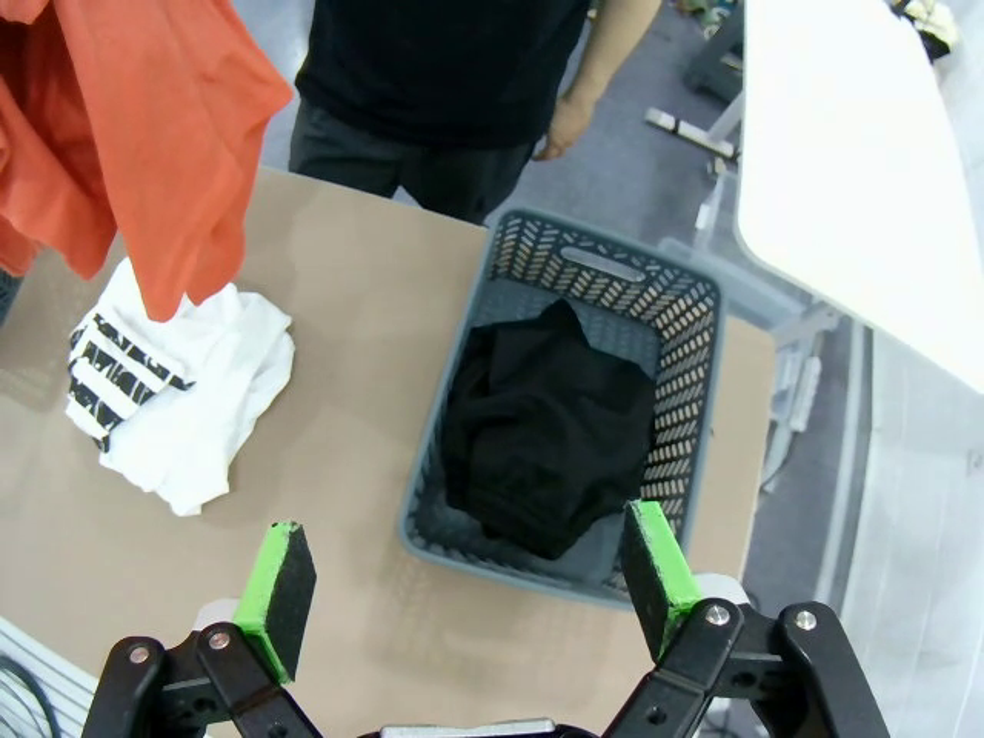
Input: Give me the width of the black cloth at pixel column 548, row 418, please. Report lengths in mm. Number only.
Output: 160
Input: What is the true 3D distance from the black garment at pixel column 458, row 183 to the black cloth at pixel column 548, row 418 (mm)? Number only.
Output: 554
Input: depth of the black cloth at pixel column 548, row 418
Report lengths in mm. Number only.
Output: 404
